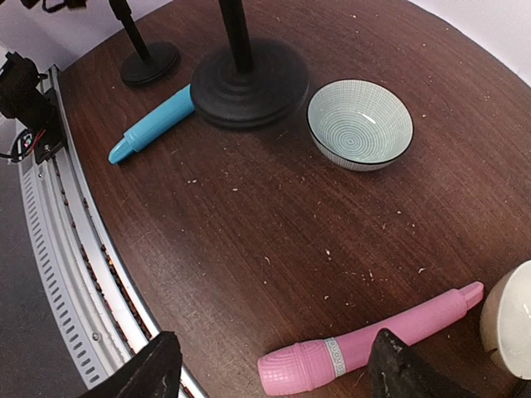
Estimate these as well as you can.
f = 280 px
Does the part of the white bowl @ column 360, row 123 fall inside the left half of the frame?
No.
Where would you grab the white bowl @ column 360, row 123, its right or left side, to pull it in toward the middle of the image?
Left.
